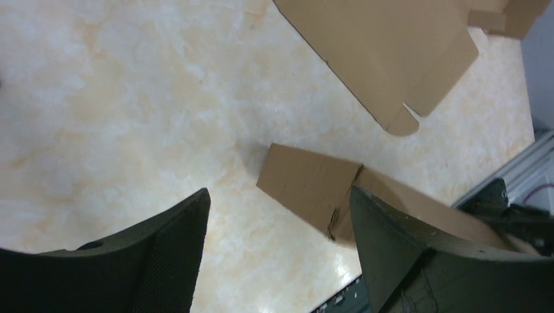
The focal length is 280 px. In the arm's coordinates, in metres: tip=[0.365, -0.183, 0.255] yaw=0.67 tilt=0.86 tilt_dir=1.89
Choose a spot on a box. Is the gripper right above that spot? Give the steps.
Box: at (306, 178)
Where the gripper would land: (213, 157)
Gap right in the picture ≈ 0.065 m
Gap up in the picture ≈ -0.011 m
Picture right, in the arm's axes = (cos(yaw), sin(yaw)) = (cos(0.67), sin(0.67)) = (0.784, 0.621)
Picture up, in the arm's axes = (-sin(yaw), cos(yaw)) = (-0.621, 0.784)
Move = gap right × picture right + gap up × picture up = 0.065 × (0.784, 0.621) + (-0.011) × (-0.621, 0.784) = (0.058, 0.032) m
New position = tip + move = (0.365, -0.183) + (0.058, 0.032) = (0.423, -0.151) m
Length of the move = √(0.058² + 0.032²) = 0.066 m
Lined up (within 0.02 m)? 0.066 ≥ 0.02, so no
